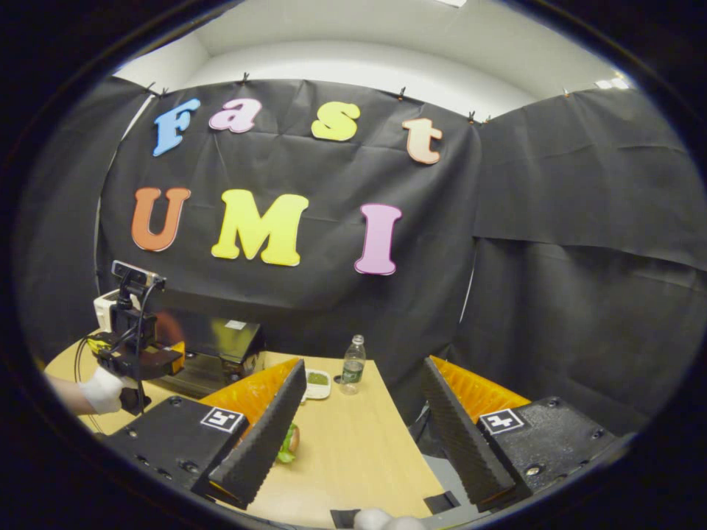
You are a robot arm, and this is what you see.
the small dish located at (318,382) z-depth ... 65 cm
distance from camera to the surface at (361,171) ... 87 cm
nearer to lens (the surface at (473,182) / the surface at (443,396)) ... the surface at (443,396)
